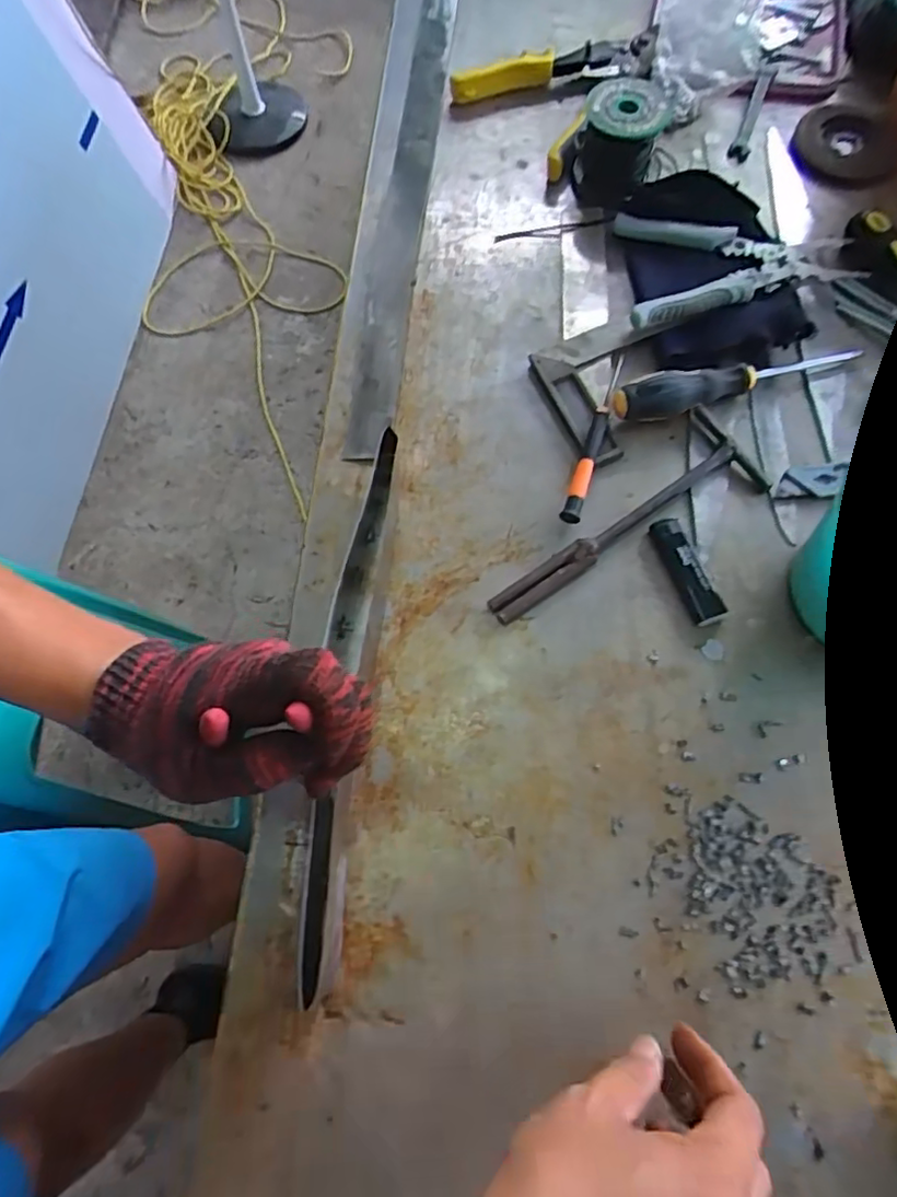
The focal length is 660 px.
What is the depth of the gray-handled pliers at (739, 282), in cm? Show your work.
Edges: (629, 319), (865, 273)
True size parallel to the image plane ~ 20.0 cm
Size in pixels = sqrt((865 - 629)**2 + (319 - 273)**2) = 240 px
Distance = focal length * true size / size in pixels = 660 * 20.0 / 240 = 55.0 cm
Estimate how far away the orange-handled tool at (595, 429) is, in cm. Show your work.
Edges: (621, 352), (567, 523)
True size parallel to the image plane ~ 13.5 cm
Size in pixels = sqrt((621 - 567)**2 + (523 - 352)**2) = 179 px
Distance = focal length * true size / size in pixels = 660 * 13.5 / 179 = 49.8 cm
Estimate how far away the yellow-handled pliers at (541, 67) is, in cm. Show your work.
Edges: (450, 93), (654, 51)
True size parallel to the image plane ~ 20.6 cm
Size in pixels = sqrt((654 - 450)**2 + (93 - 51)**2) = 208 px
Distance = focal length * true size / size in pixels = 660 * 20.6 / 208 = 65.4 cm
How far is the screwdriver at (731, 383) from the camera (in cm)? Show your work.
Edges: (614, 393), (860, 357)
True size parallel to the image plane ~ 18.9 cm
Size in pixels = sqrt((860 - 614)**2 + (393 - 357)**2) = 249 px
Distance = focal length * true size / size in pixels = 660 * 18.9 / 249 = 50.1 cm
